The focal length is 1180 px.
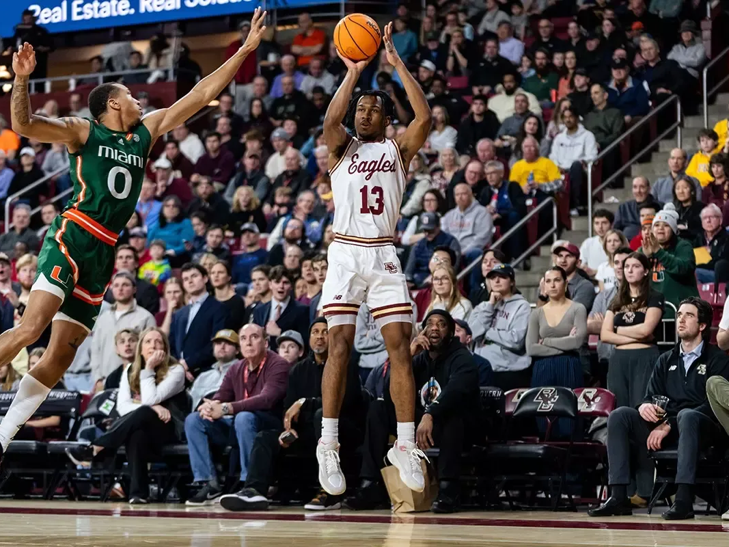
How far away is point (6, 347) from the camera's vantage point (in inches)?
274

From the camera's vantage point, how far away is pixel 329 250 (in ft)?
26.5

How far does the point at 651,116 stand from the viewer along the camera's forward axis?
14.8 meters

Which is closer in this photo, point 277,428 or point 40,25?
point 277,428

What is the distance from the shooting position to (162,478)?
1109 cm

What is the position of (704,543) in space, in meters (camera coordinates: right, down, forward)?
(1.80, 1.43, 6.22)

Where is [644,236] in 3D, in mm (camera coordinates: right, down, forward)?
(2546, -332, 10691)

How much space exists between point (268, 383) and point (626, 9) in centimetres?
940

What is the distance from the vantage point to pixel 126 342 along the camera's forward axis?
11.6 m

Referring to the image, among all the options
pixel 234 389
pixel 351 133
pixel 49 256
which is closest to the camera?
pixel 49 256

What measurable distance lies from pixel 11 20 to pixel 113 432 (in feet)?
47.8

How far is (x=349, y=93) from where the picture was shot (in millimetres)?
7669

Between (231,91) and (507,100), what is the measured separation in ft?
18.8

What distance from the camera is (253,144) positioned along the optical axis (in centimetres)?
1736

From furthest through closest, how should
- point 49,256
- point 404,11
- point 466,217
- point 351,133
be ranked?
point 404,11
point 466,217
point 351,133
point 49,256

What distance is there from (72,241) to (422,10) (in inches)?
563

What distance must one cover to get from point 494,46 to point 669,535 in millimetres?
11467

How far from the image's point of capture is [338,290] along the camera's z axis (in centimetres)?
791

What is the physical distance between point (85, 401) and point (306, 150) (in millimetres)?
6152

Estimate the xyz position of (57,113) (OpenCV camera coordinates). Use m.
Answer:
(-5.42, -2.82, 20.81)

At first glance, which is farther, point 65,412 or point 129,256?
point 129,256

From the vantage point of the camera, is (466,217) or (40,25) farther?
(40,25)

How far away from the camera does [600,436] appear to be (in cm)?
970
